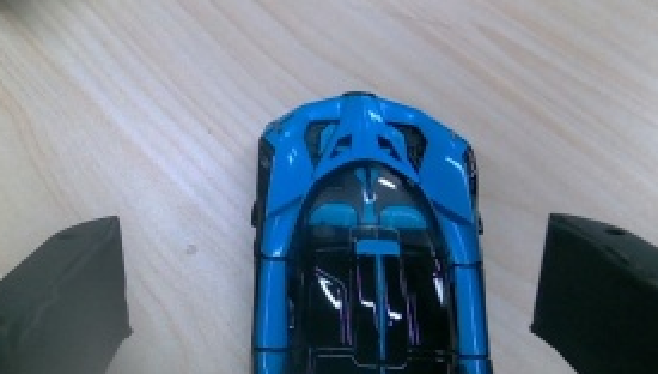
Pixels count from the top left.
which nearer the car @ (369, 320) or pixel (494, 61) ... The car @ (369, 320)
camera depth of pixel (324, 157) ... 16.0 cm
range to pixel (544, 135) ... 19.7 cm
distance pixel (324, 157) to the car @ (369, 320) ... 5.3 cm
